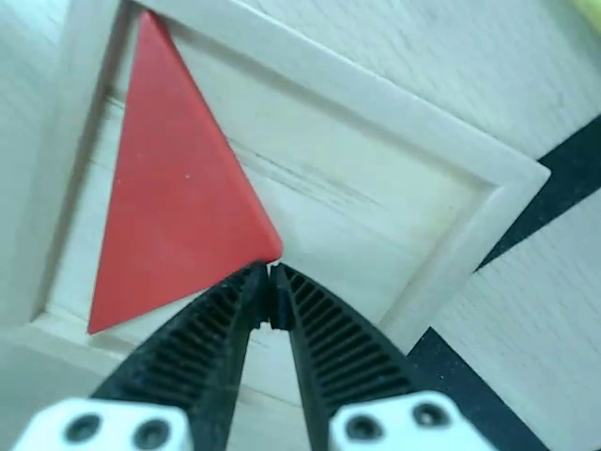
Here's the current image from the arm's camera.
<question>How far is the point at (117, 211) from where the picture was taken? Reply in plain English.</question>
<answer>The camera sees the point at (117, 211) at a depth of 126 millimetres.</answer>
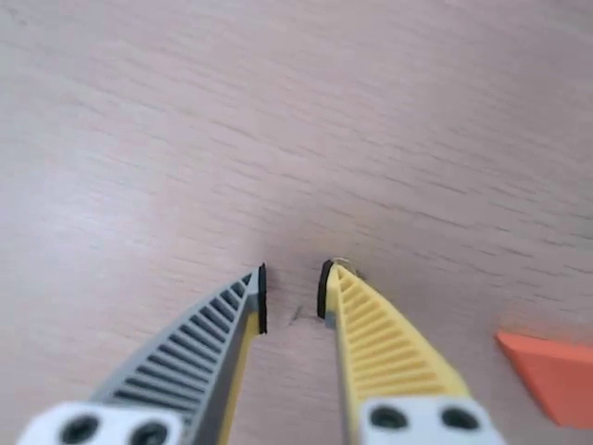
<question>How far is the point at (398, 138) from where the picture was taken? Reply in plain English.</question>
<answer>The camera sees the point at (398, 138) at a depth of 107 millimetres.</answer>
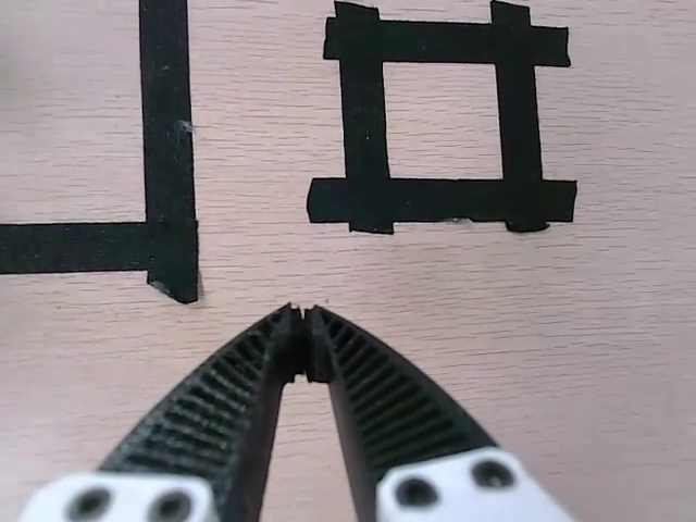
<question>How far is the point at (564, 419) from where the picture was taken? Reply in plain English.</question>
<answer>The camera sees the point at (564, 419) at a depth of 207 millimetres.</answer>
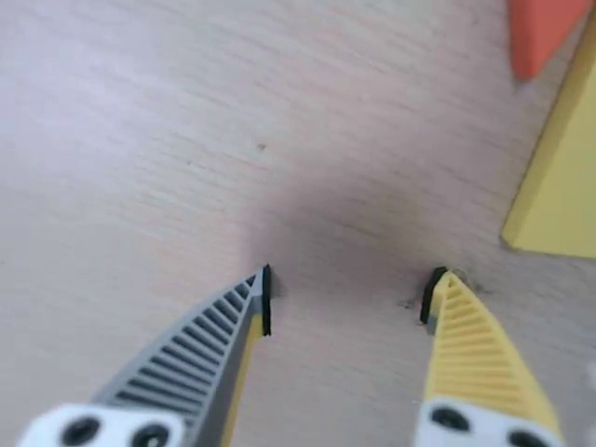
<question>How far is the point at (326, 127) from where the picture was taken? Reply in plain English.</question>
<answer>The camera sees the point at (326, 127) at a depth of 92 millimetres.</answer>
